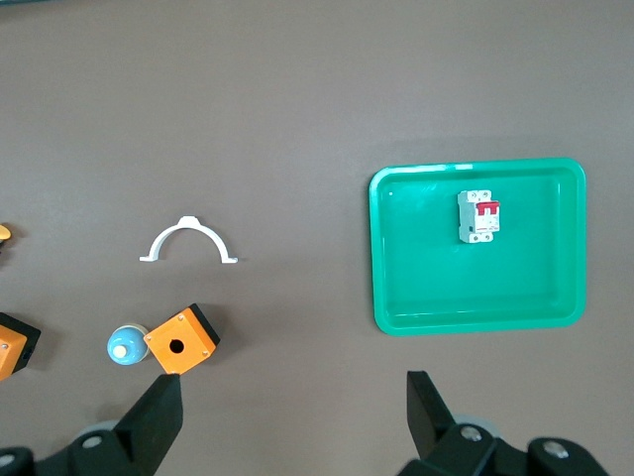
How far into the scene is point 272,133, counting from the camera? (Unit: inches) Answer: about 23.6 in
I'm wondering how far point 173,455 is from point 16,293. (Unit: inches) Answer: about 14.8 in
Estimate how far from the lens point 173,455 is. (Unit: inches) Answer: about 25.4 in
please estimate depth for point 505,256
(Unit: inches) Answer: about 24.2 in
Let me know the depth of point 577,119. (Unit: inches) Answer: about 23.5 in
Report the depth value at point 16,293. (Unit: inches) Answer: about 24.5 in
What's the range from the camera to point 47,287? (Unit: inches) Answer: about 24.5 in
What distance is point 149,339 from the camera at? (Unit: inches) Answer: about 22.2 in
